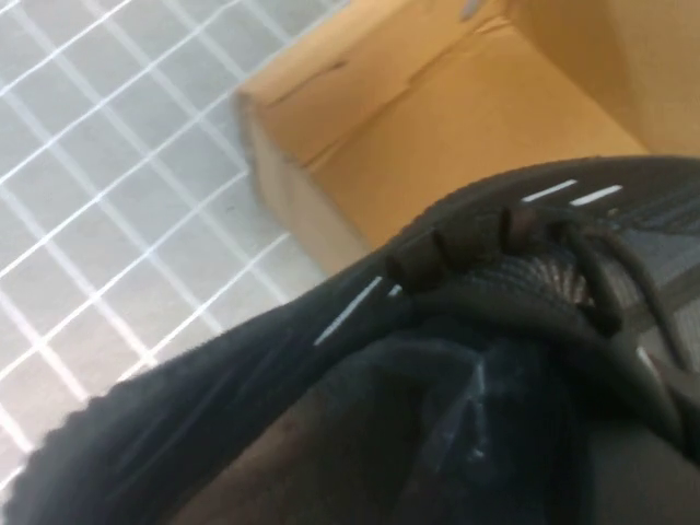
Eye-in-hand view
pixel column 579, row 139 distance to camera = 42.2 cm.
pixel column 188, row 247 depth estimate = 39.7 cm.
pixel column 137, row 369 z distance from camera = 37.8 cm.
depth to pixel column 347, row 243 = 29.2 cm.
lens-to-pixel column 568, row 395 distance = 10.2 cm.
